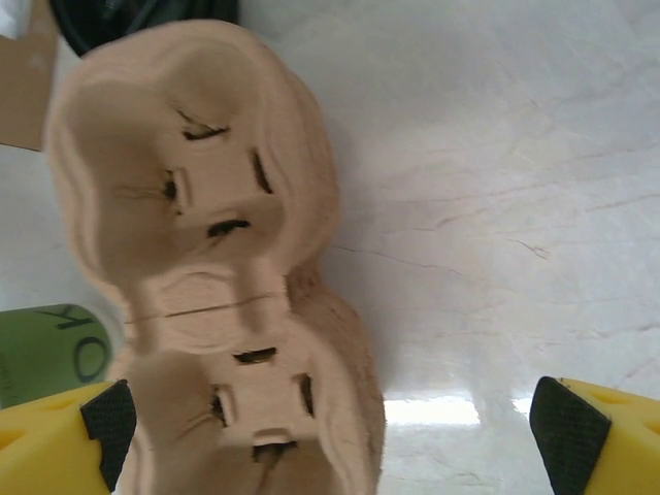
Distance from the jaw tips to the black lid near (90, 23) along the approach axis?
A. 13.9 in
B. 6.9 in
B. 6.9 in
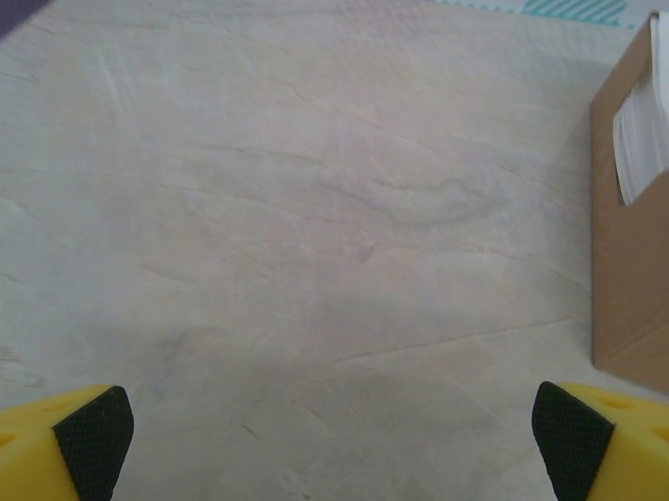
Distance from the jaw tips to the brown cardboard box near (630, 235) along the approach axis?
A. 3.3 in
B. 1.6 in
A. 3.3 in
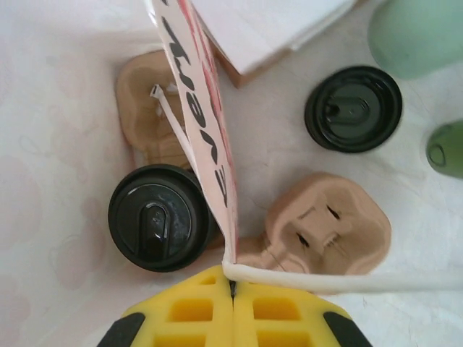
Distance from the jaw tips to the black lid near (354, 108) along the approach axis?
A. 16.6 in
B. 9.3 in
B. 9.3 in
